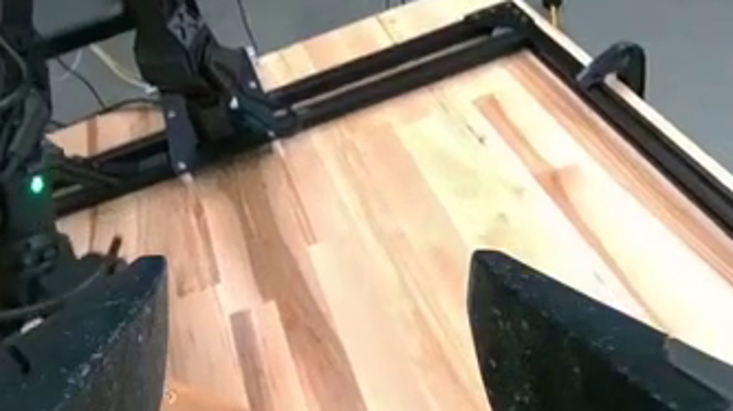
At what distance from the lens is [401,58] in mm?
871

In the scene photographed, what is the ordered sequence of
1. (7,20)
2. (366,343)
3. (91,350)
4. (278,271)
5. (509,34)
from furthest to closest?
(509,34)
(278,271)
(366,343)
(7,20)
(91,350)

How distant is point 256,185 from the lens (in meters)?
0.767

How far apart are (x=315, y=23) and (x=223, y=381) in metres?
2.219

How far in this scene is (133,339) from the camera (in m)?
0.080

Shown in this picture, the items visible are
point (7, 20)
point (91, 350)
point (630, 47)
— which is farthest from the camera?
point (630, 47)

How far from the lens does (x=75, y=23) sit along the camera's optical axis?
39.97 inches

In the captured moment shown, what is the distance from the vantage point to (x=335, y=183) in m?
0.748

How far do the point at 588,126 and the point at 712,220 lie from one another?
0.153 metres

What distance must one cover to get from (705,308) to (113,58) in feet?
2.855

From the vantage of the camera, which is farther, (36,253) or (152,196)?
(152,196)

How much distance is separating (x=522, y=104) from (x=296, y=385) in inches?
15.37

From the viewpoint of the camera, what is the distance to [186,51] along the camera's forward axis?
2.272 feet

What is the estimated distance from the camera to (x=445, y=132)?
77.5 cm

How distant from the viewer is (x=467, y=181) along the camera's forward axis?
716 millimetres

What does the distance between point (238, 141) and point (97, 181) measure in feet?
0.549

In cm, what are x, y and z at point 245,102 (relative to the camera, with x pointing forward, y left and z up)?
(81.3, 14.1, 12.0)

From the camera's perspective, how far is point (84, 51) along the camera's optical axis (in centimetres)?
108.9

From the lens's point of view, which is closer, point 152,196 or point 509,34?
point 152,196

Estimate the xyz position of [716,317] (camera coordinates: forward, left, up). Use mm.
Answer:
(574, -252, -81)

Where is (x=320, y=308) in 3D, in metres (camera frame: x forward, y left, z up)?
(0.636, 0.043, -0.090)

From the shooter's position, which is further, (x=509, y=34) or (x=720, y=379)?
(x=509, y=34)
